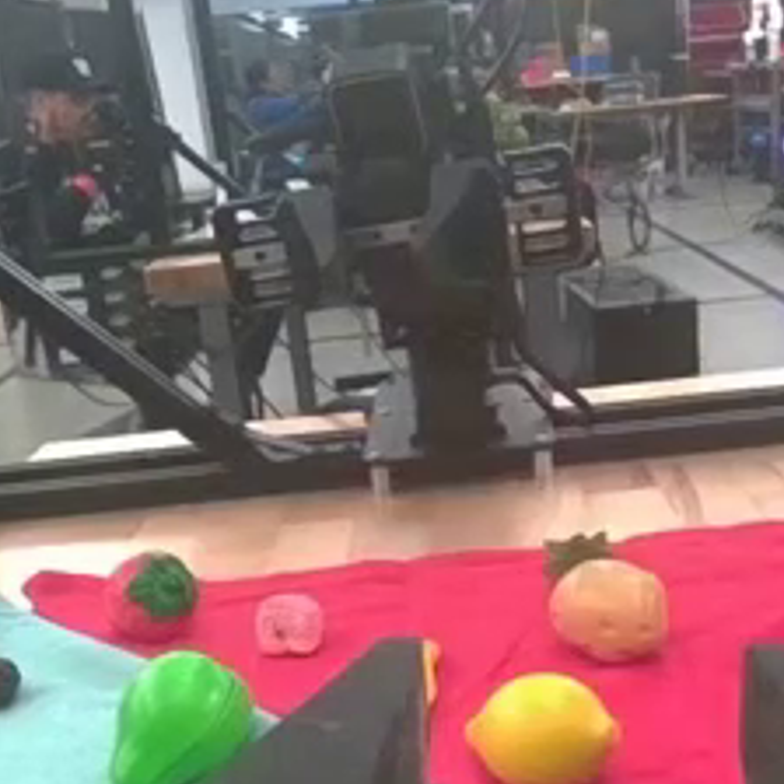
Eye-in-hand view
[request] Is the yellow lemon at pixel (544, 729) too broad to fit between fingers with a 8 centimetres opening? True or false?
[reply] False
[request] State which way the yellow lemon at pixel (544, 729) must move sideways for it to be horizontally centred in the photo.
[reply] Left
